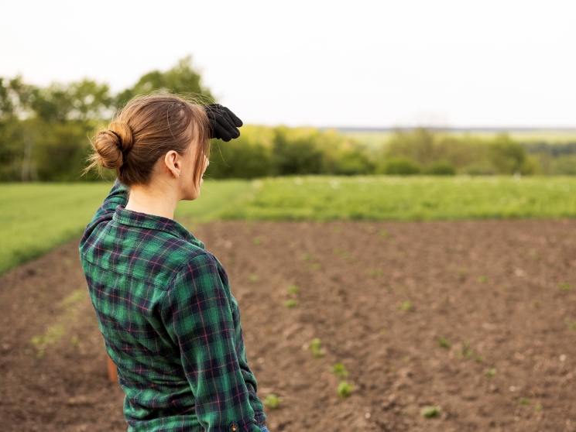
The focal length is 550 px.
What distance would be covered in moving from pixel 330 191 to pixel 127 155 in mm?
18098

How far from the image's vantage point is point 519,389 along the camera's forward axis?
445cm

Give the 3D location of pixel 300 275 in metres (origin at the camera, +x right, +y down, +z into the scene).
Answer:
(0.18, 0.87, 8.09)

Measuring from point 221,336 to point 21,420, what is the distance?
11.4 feet

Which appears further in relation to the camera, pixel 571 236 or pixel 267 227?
pixel 267 227

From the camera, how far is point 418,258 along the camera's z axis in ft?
30.3

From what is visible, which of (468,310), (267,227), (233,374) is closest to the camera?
(233,374)

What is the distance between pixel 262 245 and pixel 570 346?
6180 millimetres

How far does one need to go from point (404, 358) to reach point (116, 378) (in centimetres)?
257

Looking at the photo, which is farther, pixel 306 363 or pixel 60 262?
pixel 60 262

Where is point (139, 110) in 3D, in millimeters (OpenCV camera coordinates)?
(-397, -283, 1481)

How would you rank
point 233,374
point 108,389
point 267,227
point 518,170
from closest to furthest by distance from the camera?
1. point 233,374
2. point 108,389
3. point 267,227
4. point 518,170

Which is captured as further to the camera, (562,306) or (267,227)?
(267,227)

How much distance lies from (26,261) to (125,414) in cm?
908

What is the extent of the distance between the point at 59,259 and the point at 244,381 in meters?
9.36

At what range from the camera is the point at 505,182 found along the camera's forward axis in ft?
74.9

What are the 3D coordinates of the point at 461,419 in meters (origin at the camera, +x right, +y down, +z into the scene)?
(1.26, 1.48, 4.03)

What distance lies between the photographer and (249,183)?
30.0m

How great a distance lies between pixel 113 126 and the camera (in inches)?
58.4

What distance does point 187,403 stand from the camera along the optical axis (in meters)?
1.46

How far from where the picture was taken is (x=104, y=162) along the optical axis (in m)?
1.48

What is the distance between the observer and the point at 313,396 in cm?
442

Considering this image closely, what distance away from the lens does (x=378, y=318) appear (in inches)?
245
